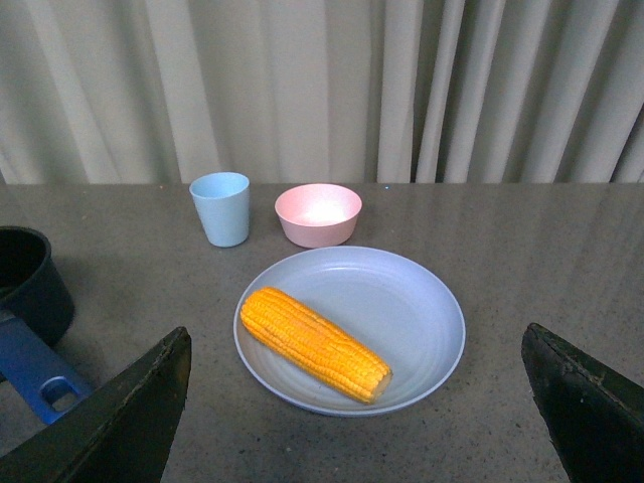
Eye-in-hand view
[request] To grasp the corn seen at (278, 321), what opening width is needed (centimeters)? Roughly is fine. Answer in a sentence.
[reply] Side to side, the width of the corn seen at (278, 321) is about 5 cm.
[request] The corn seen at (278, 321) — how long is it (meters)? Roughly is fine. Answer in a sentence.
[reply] At its longest, the corn seen at (278, 321) measures roughly 0.16 m.
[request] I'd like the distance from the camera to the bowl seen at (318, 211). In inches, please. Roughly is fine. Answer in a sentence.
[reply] The bowl seen at (318, 211) lies at roughly 24 in from the camera.
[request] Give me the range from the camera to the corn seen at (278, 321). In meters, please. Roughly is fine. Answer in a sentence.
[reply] In this image, the depth of the corn seen at (278, 321) is roughly 0.38 m.
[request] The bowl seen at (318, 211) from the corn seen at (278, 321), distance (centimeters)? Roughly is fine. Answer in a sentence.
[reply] As the crow flies, the bowl seen at (318, 211) to the corn seen at (278, 321) is 27 cm.
